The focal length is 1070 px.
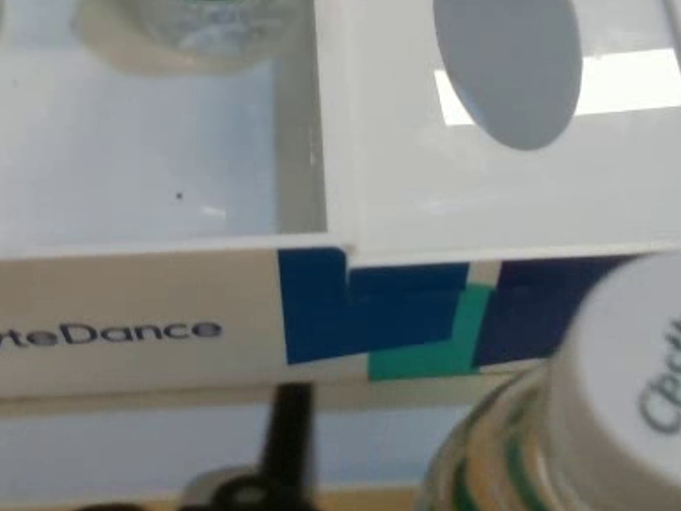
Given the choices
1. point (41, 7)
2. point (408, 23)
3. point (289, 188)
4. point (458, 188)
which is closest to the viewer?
point (458, 188)

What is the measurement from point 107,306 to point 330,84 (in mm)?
83

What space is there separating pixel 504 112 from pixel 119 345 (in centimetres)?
12.2

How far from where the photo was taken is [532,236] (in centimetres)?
26.5

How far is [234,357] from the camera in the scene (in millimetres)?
305

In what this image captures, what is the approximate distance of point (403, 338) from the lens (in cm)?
29.8

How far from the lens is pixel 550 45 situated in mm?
296

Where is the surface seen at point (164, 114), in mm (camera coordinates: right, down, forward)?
(-62, -49, 373)

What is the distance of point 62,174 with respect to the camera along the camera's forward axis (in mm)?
360

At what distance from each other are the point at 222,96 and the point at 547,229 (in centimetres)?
15.3

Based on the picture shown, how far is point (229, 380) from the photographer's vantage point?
0.316 m

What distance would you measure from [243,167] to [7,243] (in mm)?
80

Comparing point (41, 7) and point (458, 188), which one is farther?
point (41, 7)

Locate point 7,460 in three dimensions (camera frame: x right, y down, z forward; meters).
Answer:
(-0.095, 0.059, 0.311)

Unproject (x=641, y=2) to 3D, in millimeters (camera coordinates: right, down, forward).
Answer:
(84, -71, 302)

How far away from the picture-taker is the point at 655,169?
274 mm

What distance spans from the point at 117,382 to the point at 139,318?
38 mm

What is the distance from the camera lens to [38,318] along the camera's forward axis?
11.06 inches

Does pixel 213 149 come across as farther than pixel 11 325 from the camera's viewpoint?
Yes

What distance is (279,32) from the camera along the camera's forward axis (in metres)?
0.378

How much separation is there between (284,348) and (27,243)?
0.332 feet

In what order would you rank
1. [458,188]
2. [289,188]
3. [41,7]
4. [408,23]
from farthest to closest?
[41,7], [289,188], [408,23], [458,188]

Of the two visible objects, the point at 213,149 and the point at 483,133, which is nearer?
the point at 483,133
